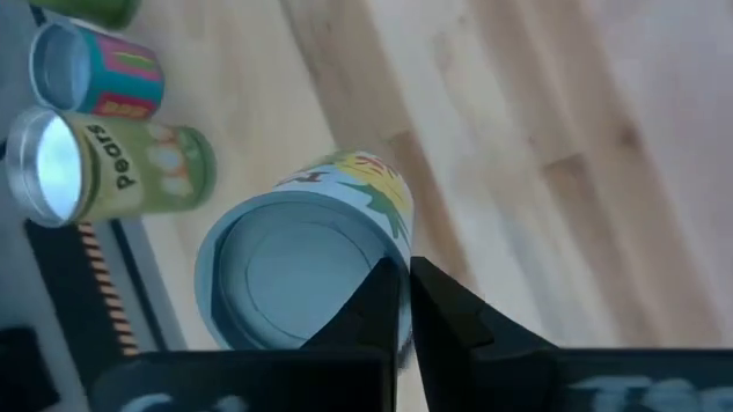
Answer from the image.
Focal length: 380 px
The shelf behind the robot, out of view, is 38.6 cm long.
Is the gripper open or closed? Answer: nearly closed, fingertips almost together
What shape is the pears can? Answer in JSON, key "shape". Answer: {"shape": "cylinder"}
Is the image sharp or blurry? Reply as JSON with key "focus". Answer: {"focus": "blurry"}
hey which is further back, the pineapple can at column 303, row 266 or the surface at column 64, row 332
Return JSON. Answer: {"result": "surface at column 64, row 332"}
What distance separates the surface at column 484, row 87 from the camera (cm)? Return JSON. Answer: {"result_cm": 35.7}
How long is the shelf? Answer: 38.6 cm
